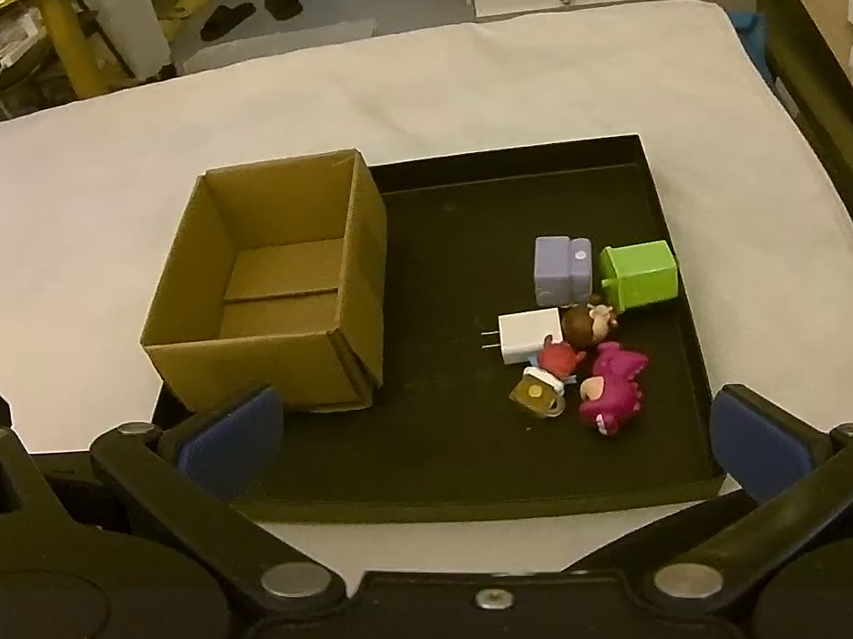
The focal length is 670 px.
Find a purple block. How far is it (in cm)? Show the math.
Location: (563, 270)
Opposite edges: (563, 236), (563, 305)
Apparent span = 305 - 236 = 69 px
Physical span ≈ 5.3 cm
Distance from the camera = focal length · physical span / apparent span = 670 · 5.3 / 69 = 51.5 cm
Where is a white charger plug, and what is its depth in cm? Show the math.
Location: (530, 337)
Opposite edges: (500, 341), (562, 333)
Apparent span = √((562 - 500)² + (341 - 333)²) = 63 px
Physical span ≈ 4.6 cm
Distance from the camera = focal length · physical span / apparent span = 670 · 4.6 / 63 = 48.9 cm
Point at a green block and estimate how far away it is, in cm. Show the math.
Location: (642, 275)
Opposite edges: (600, 281), (678, 272)
Apparent span = √((678 - 600)² + (281 - 272)²) = 79 px
Physical span ≈ 5.8 cm
Distance from the camera = focal length · physical span / apparent span = 670 · 5.8 / 79 = 49.2 cm
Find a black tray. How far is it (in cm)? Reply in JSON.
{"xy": [476, 470], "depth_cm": 42.7}
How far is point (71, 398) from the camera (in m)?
0.51
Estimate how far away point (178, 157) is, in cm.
79.1
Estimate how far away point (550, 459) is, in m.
0.42
